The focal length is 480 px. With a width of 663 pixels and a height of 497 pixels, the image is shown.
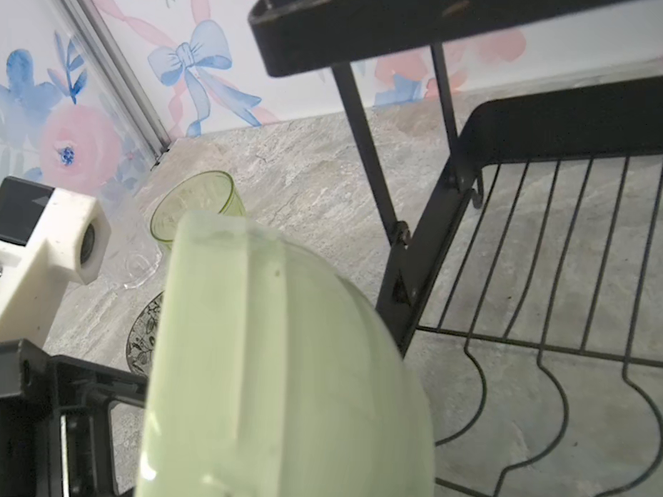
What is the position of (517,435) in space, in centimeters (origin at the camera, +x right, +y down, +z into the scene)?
(9.7, 9.9, 30.0)

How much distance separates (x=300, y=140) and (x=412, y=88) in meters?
0.124

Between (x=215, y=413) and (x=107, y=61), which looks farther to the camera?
(x=107, y=61)

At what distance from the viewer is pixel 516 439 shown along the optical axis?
298mm

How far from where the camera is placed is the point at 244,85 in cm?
65.8

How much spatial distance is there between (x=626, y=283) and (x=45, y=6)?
683 mm

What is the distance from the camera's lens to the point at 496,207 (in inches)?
16.67

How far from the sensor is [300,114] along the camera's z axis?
25.96 inches

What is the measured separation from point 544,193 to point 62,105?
582 millimetres

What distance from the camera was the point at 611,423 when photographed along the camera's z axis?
0.296 m

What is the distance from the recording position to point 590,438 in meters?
0.292

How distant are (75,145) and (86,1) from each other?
17.7 cm

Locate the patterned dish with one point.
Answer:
[143,335]

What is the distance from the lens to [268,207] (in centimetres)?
53.1

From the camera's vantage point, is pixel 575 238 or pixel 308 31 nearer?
pixel 308 31

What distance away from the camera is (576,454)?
288 mm

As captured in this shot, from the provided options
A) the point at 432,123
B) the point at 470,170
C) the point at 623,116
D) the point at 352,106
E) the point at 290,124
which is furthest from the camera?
the point at 290,124

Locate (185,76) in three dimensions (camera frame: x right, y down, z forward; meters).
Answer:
(-0.206, -0.226, 0.678)
